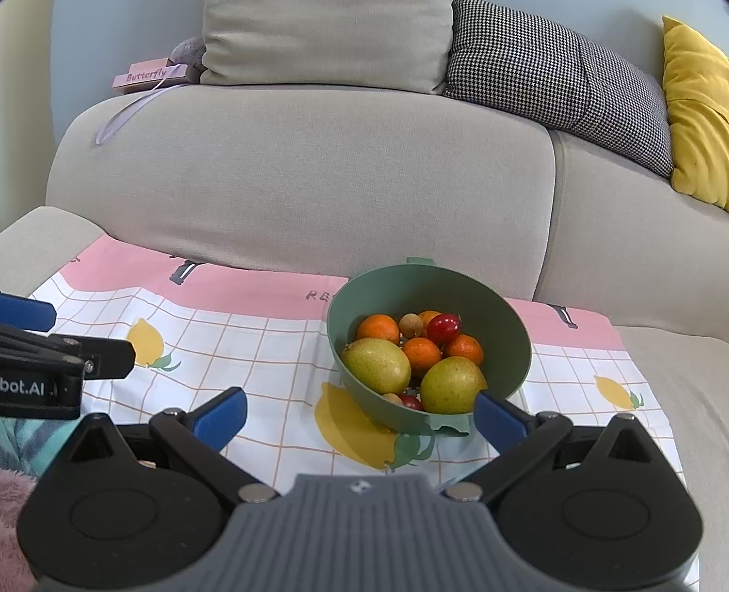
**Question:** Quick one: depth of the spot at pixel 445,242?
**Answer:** 51.1 centimeters

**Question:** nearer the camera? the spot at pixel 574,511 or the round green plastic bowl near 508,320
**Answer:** the spot at pixel 574,511

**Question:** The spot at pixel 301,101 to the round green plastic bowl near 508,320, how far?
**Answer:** 42.5 centimeters

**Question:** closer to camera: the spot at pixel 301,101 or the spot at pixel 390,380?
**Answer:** the spot at pixel 390,380

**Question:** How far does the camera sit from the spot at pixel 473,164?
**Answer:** 48.4 centimeters

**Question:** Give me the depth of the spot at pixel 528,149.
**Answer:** 48.3 centimeters

